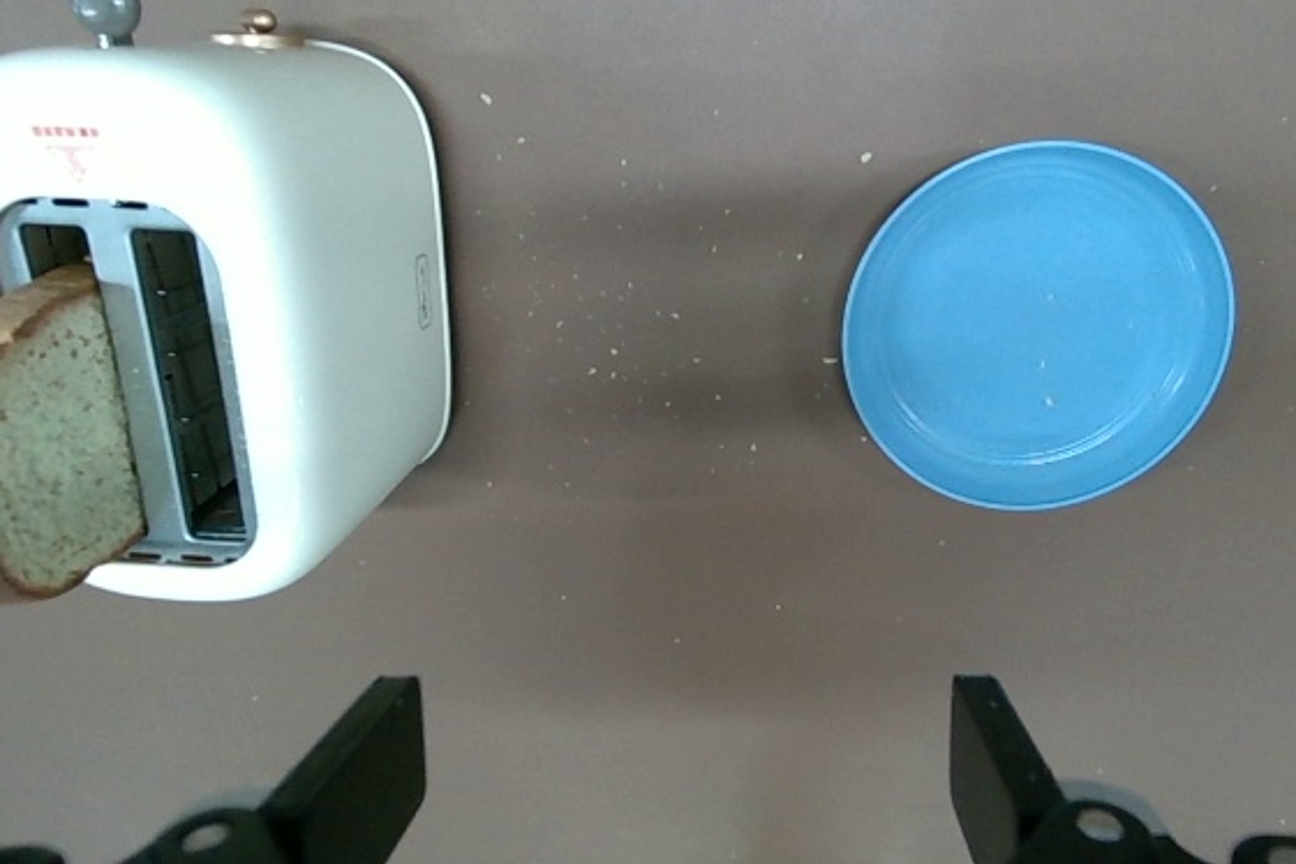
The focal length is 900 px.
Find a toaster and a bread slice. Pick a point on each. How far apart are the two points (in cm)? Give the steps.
Toaster: at (239, 179), depth: about 31.3 cm
Bread slice: at (70, 483), depth: about 32.2 cm
Gap across the image: about 12.7 cm
Depth gap = 32.2 - 31.3 = 0.9 cm
Distance = sqrt(gap across the image^2 + depth gap^2) = sqrt(12.7^2 + 0.9^2) = 12.7 cm
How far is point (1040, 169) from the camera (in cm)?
44.3
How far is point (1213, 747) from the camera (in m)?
0.563
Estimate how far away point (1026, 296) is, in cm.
46.9
